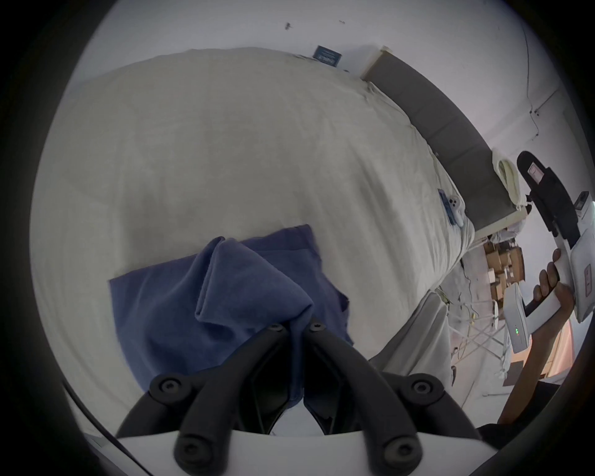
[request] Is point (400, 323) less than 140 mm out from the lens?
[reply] no
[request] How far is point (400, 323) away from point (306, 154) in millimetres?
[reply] around 363 mm
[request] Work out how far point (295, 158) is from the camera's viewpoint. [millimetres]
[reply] around 281 mm
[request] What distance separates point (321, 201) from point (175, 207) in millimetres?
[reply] around 209 mm
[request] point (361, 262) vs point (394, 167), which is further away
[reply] point (394, 167)
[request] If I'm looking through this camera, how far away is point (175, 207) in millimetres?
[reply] around 179 mm
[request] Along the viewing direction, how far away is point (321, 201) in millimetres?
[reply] around 272 mm
